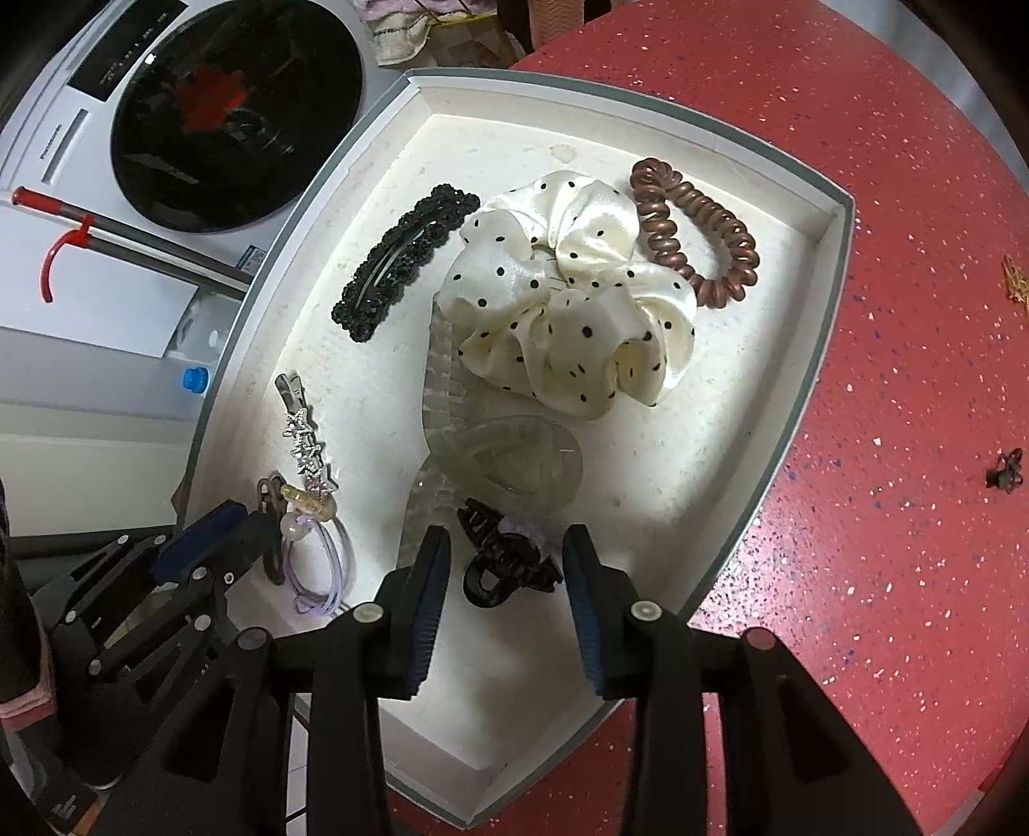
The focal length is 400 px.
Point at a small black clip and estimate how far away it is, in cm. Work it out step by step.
Pixel: (512, 558)
Opposite edges: (465, 595), (520, 533)
Span in pixels = √((520 - 465)² + (595 - 533)²) = 83 px
True span ≈ 2.6 cm
Depth = focal length · true span / span in pixels = 400 · 2.6 / 83 = 12.5 cm
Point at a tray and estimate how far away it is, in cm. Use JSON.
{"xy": [676, 477], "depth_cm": 12.6}
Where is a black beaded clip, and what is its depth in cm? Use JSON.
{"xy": [405, 247], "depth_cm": 15.1}
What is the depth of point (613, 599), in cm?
8.3
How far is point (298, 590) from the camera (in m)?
0.17
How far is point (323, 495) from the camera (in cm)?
16.2
